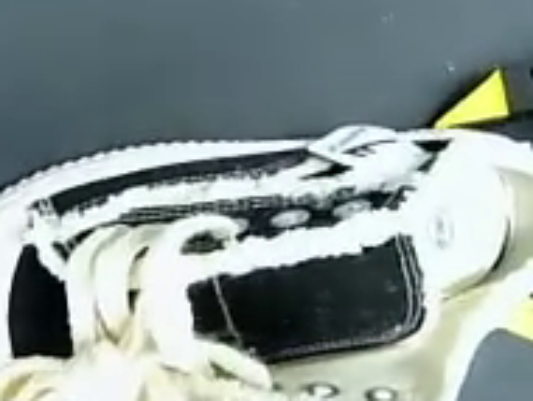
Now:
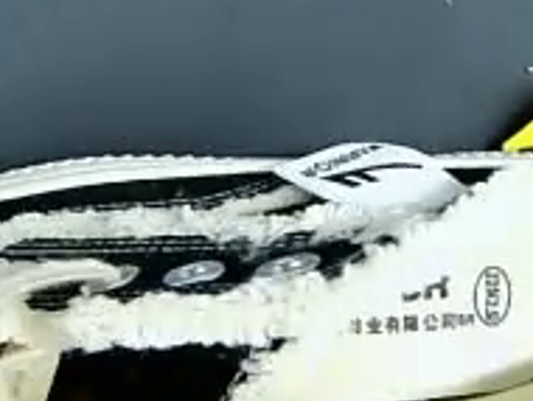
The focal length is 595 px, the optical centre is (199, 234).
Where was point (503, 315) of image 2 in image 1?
[448, 242]
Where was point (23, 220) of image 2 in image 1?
[132, 193]
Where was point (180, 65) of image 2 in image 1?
[202, 71]
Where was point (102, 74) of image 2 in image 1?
[140, 79]
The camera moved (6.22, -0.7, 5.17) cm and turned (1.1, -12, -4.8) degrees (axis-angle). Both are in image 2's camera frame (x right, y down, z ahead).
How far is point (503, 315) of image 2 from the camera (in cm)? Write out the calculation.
Same point in image 1: (448, 242)
Lens distortion: too large to triangulate
Depth: about 15.2 cm
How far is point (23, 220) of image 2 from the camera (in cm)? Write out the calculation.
Same point in image 1: (132, 193)
Lens distortion: small
Corrected for the turn = (132, 193) rotated by (-1.1, 12, 4.8) degrees = (260, 204)
Parallax in x = 260 - 23 = 237 px
Pixels from centre = 260 - 199 = 61 px
Depth = (focal length * move right - pixels from centre * move ahead) / parallax = (595 * 6.22 - 61 * 5.17) / 237 = (3700.9 - 315.37) / 237 = 3385.53 / 237 = 14.3 cm
